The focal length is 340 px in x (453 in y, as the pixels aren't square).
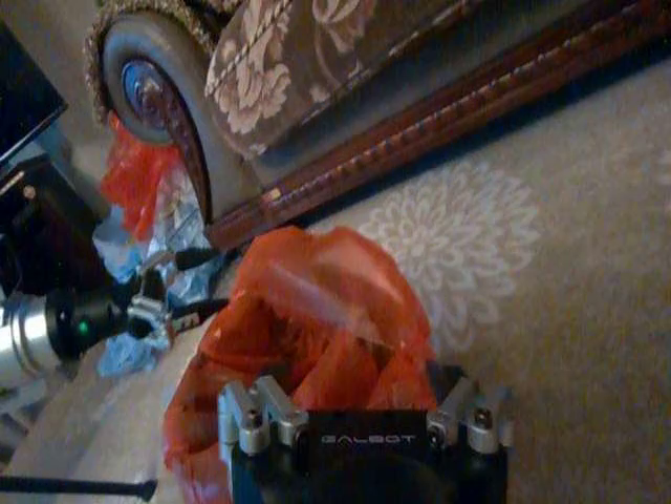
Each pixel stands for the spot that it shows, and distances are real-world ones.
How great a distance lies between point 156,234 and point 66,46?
1.371 metres

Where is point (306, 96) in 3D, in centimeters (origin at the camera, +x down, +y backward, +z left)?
(-24.4, -68.6, 6.5)

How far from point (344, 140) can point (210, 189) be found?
43.0cm

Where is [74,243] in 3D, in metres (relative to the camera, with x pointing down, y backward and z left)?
(-0.065, -1.881, 1.461)

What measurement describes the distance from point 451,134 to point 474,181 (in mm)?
92

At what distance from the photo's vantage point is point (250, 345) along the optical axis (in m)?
0.383

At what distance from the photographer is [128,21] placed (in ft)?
2.632

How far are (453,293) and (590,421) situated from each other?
0.250 meters

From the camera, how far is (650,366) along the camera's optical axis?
37.9 cm

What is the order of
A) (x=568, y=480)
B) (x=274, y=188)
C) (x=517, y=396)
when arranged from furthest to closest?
(x=274, y=188), (x=517, y=396), (x=568, y=480)

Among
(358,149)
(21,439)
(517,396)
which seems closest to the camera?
(517,396)

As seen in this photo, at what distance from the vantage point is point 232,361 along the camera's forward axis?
1.218 ft

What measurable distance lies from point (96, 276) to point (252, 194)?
1494mm

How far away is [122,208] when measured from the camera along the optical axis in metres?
1.187

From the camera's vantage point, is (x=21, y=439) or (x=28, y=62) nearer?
(x=21, y=439)

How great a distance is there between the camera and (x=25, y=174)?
70.12 inches

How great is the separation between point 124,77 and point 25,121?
146.2cm

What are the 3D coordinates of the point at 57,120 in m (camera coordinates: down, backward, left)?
(-0.599, -1.963, 1.627)

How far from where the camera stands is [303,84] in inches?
26.61

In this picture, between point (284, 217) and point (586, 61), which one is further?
point (284, 217)

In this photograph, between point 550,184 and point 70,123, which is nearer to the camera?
point 550,184

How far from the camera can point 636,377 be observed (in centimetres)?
37.9

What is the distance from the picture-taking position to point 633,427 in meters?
0.355
